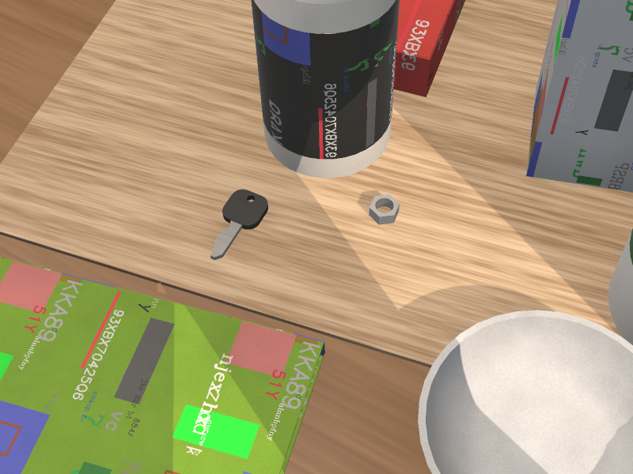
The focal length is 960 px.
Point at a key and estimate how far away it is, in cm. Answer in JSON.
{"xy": [239, 218], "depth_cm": 46.7}
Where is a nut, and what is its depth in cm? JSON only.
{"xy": [386, 203], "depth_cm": 47.2}
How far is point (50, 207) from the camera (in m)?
0.48
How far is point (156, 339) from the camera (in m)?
0.42
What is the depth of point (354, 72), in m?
0.43
